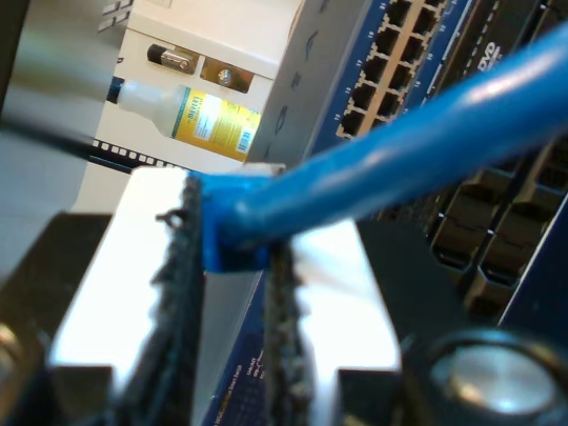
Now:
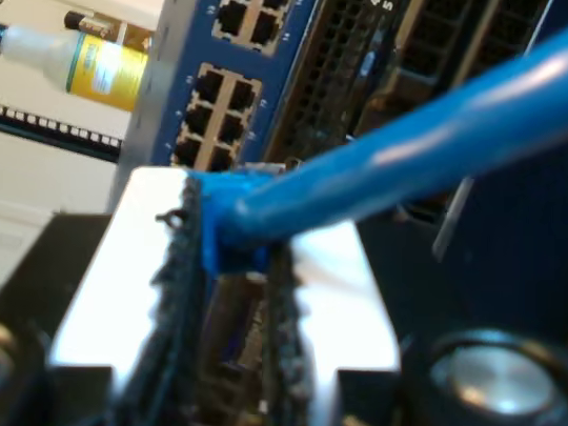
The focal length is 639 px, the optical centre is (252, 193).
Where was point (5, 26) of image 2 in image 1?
[123, 80]
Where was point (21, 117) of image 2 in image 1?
[124, 154]
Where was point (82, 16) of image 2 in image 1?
[164, 49]
